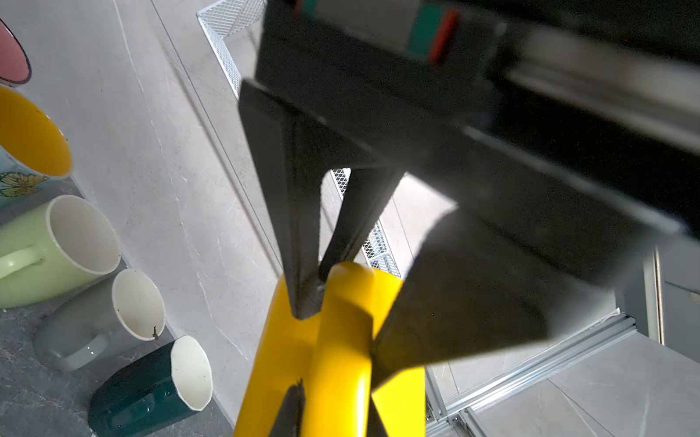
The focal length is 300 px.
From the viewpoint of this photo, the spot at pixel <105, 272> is 28.3 cm away.
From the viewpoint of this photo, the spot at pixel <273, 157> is 6.6 cm away.
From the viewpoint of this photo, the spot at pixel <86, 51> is 43.6 cm away.
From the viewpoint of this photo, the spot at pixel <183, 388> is 34.8 cm away.
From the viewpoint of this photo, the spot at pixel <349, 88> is 4.9 cm away.
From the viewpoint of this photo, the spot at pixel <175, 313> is 54.1 cm away.
